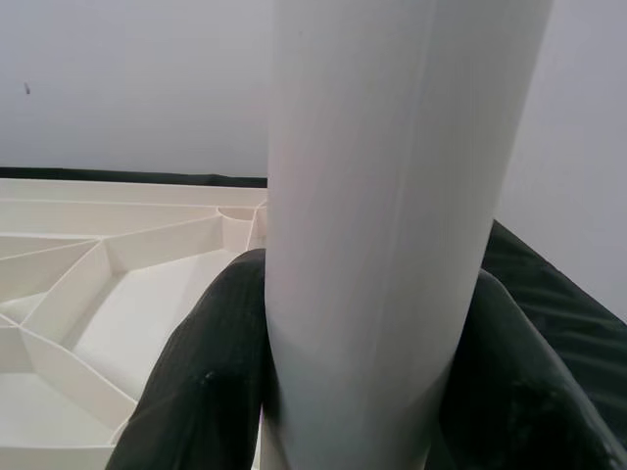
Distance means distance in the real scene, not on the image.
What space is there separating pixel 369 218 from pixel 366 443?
3.7 centimetres

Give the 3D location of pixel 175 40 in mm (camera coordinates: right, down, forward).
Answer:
(-181, -252, 533)

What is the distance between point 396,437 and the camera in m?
0.064

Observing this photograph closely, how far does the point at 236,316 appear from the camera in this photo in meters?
0.060

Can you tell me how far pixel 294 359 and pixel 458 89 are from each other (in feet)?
0.153

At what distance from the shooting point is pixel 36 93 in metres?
0.549

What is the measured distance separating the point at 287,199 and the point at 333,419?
35 mm

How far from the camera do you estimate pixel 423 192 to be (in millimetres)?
54

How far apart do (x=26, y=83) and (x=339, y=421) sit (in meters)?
0.661

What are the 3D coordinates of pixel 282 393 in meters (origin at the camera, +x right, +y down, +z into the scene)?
(-0.004, 0.027, 0.064)

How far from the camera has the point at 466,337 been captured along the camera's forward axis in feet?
0.205

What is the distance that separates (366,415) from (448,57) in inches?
2.13

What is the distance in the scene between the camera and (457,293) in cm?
5.8

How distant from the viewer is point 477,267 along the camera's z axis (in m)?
0.061

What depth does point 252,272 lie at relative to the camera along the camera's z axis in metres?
0.070

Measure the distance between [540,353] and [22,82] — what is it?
0.682 m

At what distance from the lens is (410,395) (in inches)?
2.40

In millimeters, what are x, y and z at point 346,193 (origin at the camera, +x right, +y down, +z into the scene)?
(5, -5, 54)
